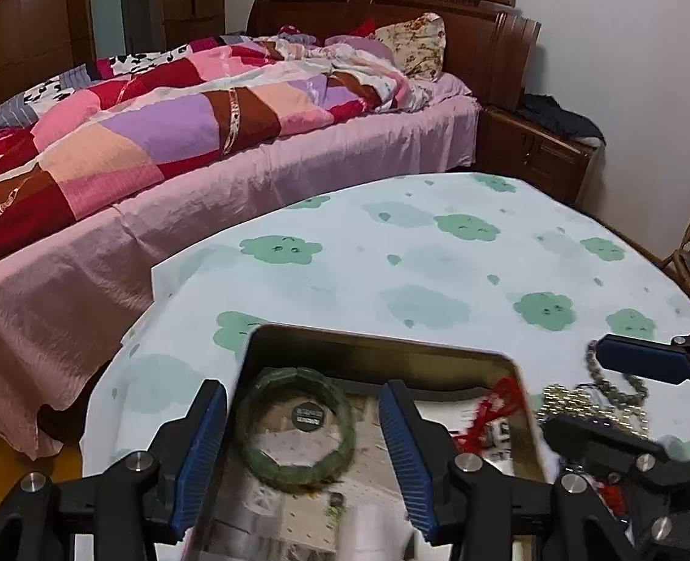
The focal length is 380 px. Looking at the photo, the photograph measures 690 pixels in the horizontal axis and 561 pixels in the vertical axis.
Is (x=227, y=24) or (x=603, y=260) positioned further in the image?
(x=227, y=24)

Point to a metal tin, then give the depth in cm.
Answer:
(419, 351), 19.7 cm

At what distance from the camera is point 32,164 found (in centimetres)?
58.1

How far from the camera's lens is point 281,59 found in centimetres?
128.9

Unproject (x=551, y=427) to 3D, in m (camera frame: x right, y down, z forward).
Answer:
(0.134, 0.090, 0.200)

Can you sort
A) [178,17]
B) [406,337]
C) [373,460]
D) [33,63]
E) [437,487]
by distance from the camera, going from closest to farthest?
1. [437,487]
2. [373,460]
3. [406,337]
4. [33,63]
5. [178,17]

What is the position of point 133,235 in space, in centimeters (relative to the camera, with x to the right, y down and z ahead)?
(-40.4, -9.1, 63.6)

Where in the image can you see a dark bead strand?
(617,394)

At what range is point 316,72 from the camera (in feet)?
3.799

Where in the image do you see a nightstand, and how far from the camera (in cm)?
(535, 147), 136.9 cm

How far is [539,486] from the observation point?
0.071 metres

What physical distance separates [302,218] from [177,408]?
8.44 inches

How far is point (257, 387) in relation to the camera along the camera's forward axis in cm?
18.8

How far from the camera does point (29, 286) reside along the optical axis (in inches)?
19.58

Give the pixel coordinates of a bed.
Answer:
[188, 159]

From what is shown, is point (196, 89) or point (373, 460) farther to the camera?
point (196, 89)

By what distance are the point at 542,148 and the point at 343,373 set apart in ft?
5.033

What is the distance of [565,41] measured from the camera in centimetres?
130.1

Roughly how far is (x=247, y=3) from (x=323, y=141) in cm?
263.8

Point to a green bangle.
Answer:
[294,436]

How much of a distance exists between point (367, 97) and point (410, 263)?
1035 millimetres

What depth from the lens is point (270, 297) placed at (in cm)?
26.5
